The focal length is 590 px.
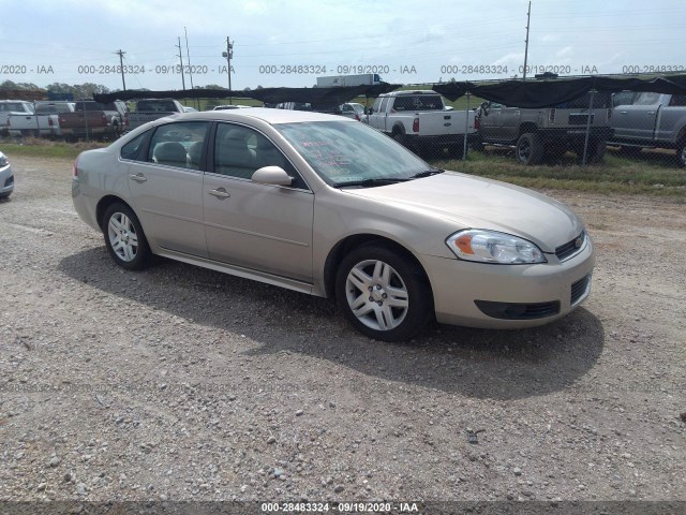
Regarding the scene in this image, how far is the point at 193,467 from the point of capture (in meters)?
2.89

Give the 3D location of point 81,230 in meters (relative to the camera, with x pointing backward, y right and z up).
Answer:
(-7.62, -3.36, 0.35)

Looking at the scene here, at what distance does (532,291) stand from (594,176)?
362 inches

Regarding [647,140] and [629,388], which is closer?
[629,388]

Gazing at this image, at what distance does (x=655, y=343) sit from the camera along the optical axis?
13.6 ft

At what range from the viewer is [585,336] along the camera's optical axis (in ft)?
14.0

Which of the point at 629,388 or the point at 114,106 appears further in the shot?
the point at 114,106

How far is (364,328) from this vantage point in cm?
422

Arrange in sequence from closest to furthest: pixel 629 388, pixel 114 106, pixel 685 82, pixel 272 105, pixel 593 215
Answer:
pixel 629 388
pixel 593 215
pixel 685 82
pixel 272 105
pixel 114 106

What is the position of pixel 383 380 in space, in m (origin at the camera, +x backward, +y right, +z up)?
(-3.68, 0.25, -0.76)

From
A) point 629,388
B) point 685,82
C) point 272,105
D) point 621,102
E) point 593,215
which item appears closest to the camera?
point 629,388

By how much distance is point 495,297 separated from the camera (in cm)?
375

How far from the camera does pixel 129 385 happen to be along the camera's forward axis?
3672 millimetres

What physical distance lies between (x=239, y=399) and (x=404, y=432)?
100 cm

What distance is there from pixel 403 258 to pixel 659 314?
7.32 feet

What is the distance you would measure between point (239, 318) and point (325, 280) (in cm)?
80

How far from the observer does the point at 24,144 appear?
71.7ft

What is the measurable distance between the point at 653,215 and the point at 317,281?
651 centimetres

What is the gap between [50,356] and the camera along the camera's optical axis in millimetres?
4074

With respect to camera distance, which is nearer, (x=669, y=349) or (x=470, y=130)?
(x=669, y=349)

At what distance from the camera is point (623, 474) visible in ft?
9.16

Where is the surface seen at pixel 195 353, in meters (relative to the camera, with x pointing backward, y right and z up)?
(-4.09, -1.02, -0.66)

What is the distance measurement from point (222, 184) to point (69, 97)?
46599 millimetres
